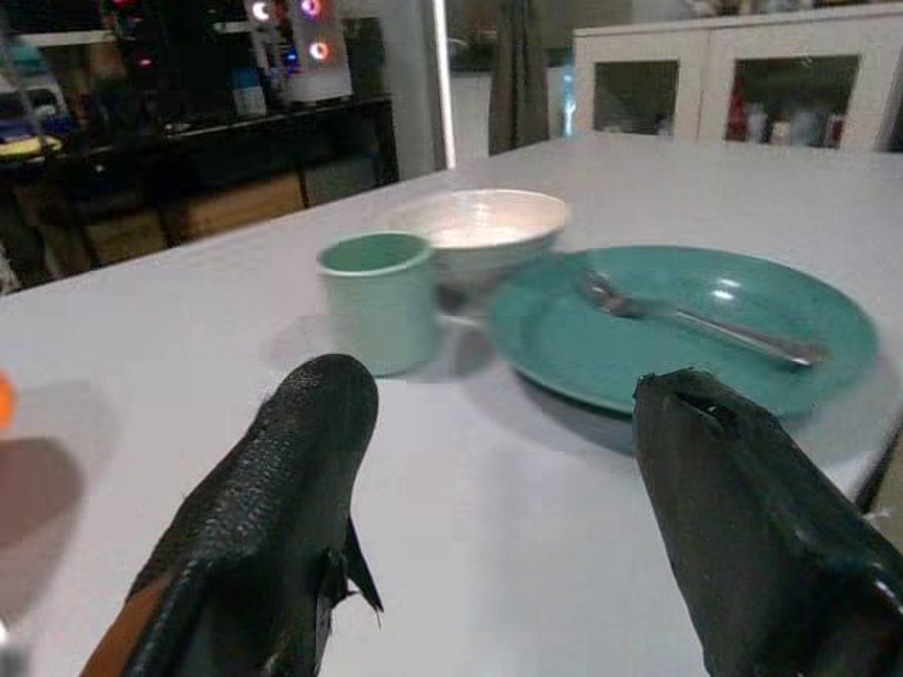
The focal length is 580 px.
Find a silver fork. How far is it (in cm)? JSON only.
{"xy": [618, 303], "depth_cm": 42.1}
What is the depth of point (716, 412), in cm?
8.0
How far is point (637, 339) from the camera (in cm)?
38.9
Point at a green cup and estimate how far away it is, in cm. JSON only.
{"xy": [377, 275], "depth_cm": 34.8}
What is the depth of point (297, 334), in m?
0.457
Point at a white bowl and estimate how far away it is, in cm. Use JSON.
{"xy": [481, 229], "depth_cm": 54.2}
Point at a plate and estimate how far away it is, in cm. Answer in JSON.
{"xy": [584, 353], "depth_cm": 38.1}
